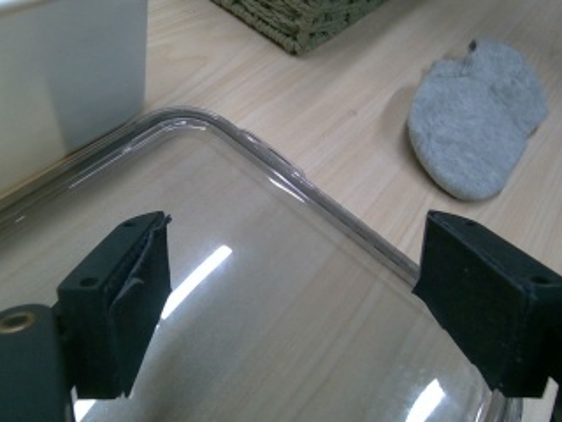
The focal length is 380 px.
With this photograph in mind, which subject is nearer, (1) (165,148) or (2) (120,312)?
(2) (120,312)

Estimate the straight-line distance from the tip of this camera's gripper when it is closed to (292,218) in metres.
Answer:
0.06

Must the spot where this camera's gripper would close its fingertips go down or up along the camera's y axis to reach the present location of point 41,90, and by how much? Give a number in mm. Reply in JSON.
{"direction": "up", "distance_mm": 49}

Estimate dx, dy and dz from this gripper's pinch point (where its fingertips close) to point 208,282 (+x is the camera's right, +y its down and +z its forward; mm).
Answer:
(-32, 21, 37)

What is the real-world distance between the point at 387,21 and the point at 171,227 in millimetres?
245

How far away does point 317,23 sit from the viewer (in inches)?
9.27

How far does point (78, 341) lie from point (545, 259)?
0.22m

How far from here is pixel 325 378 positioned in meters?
0.14

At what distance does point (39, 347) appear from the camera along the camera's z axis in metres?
0.06

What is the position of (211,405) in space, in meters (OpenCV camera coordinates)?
(-0.024, 0.066, 0.128)

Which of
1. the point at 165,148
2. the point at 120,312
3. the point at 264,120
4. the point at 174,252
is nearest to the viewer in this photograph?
the point at 120,312

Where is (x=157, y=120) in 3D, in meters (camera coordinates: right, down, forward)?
(-0.062, -0.045, 0.186)

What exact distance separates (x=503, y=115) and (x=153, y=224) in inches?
9.67

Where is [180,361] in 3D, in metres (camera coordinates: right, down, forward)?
(-0.036, 0.053, 0.133)

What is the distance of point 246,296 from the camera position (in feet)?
0.50

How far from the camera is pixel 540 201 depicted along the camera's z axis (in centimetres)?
23.0

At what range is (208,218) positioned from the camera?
0.17 m

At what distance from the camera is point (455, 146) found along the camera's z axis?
223mm

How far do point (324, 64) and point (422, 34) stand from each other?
0.11 metres

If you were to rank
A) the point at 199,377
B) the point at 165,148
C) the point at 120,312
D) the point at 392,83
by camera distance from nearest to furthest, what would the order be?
the point at 120,312
the point at 199,377
the point at 165,148
the point at 392,83

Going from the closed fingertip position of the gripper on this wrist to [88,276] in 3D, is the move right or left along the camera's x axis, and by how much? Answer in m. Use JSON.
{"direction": "left", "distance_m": 0.037}

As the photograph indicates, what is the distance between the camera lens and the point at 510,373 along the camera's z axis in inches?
2.94

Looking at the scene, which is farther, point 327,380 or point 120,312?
point 327,380

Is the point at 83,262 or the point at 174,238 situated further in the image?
the point at 174,238

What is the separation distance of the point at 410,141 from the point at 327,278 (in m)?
0.11

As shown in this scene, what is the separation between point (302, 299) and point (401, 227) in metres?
0.07

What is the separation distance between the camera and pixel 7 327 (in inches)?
2.33
